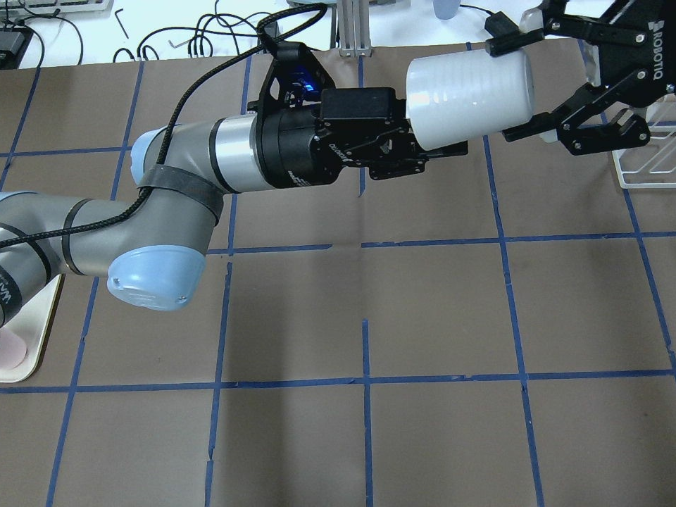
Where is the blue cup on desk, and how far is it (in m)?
(445, 10), 1.190 m
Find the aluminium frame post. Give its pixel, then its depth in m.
(354, 19), 0.979 m
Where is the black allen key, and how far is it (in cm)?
(116, 13), 129.0 cm
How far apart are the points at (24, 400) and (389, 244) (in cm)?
65.4
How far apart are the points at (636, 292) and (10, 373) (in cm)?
105.3
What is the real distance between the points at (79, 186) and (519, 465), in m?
0.94
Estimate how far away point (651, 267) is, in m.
0.84
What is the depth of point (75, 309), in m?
0.87
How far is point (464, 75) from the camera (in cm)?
35.8
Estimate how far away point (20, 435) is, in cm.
77.6
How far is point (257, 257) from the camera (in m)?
0.89
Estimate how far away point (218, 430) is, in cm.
76.6
